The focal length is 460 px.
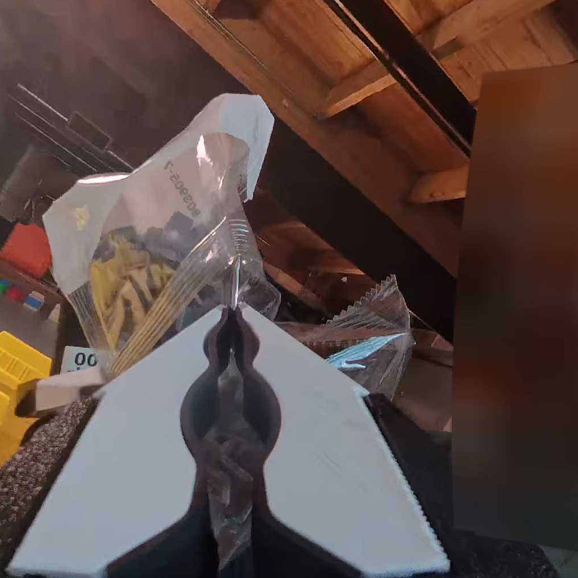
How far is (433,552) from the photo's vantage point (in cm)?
6.4

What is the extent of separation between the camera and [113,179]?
0.536 feet

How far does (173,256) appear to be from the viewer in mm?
151

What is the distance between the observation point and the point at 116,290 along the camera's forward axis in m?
0.158

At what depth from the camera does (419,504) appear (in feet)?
0.236

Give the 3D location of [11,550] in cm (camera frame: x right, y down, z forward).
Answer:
(-4.0, 3.7, 5.7)

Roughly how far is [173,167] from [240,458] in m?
0.099

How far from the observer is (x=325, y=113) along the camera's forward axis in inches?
169.46

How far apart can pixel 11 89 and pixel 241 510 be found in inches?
212.46

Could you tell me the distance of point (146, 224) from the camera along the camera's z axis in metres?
0.156

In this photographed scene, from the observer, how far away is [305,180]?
4.514 meters

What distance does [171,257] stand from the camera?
5.97 inches

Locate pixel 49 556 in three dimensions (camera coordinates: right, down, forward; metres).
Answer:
(-0.034, 0.038, 0.057)

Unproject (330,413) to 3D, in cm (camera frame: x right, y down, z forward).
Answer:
(0.8, 2.5, 9.1)
